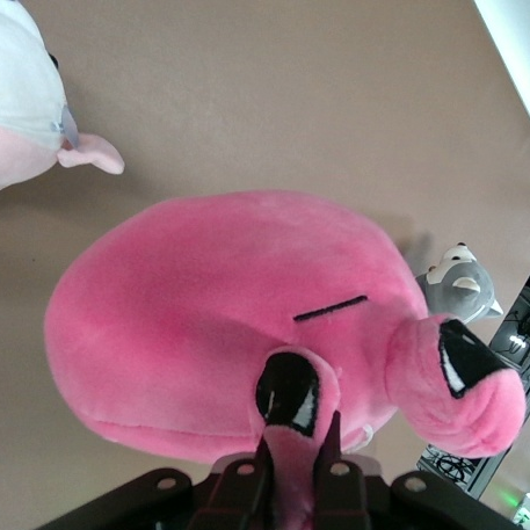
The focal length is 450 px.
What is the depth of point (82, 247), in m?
0.439
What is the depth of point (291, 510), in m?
0.121
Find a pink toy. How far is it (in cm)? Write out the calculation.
Position in the image: (220, 316)
Opposite edges: (181, 457), (398, 253)
Span in pixels = √((398 - 181)² + (457 - 253)²) = 298 px
Actual span ≈ 12.1 cm
Depth = focal length × actual span / span in pixels = 450 × 12.1 / 298 = 18.3 cm
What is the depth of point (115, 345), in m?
0.164
